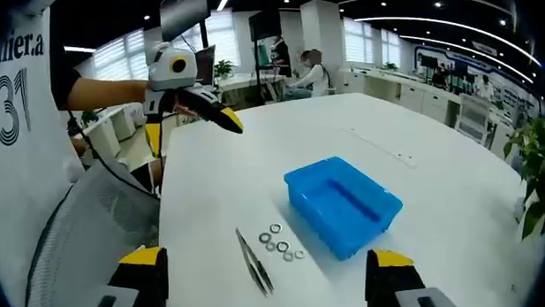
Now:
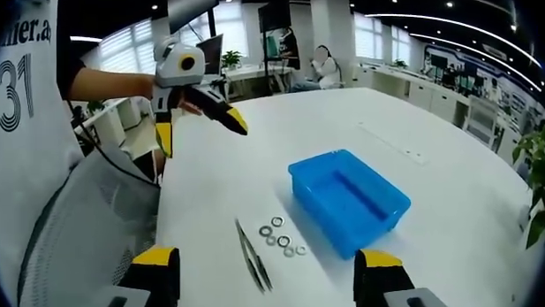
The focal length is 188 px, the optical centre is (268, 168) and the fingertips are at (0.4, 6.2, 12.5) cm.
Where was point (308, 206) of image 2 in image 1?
[305, 213]
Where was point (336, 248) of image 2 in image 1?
[332, 250]
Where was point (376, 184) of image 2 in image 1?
[369, 188]
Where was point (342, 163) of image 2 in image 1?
[335, 170]
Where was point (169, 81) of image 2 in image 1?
[161, 85]
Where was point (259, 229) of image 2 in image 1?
[258, 236]
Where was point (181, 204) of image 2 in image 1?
[180, 214]
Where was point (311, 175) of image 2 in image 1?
[306, 183]
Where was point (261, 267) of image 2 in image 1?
[263, 271]
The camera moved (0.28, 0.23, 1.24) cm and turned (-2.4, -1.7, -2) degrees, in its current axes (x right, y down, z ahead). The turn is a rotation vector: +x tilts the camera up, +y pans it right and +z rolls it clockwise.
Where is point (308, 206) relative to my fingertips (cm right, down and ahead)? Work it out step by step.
Same point in image 1: (305, 213)
Lens distortion: small
Without the rotation = (305, 213) rotated by (2.4, 1.7, 2) degrees = (309, 206)
Parallax in x = 309 − 308 = 1 px, too small to triangulate
Estimated depth ≈ 26.8 cm
Right of the camera ≈ 5.9 cm
Down from the camera ≈ 5.7 cm
Offset = (right, down, depth) − fingertips = (5.9, 5.7, 26.8) − (0.4, 6.2, 12.5) = (5.5, -0.5, 14.3) cm
If I closed now, would that point be between the fingertips? no
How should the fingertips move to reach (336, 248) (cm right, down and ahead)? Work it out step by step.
Same point in image 1: (332, 250)
Lens distortion: too large to triangulate
Estimated depth ≈ 21.8 cm
Right of the camera ≈ 8.8 cm
Down from the camera ≈ 10.4 cm
Offset = (right, down, depth) − fingertips = (8.8, 10.4, 21.8) − (0.4, 6.2, 12.5) = (8.4, 4.2, 9.3) cm
If I closed now, would that point be between the fingertips? no
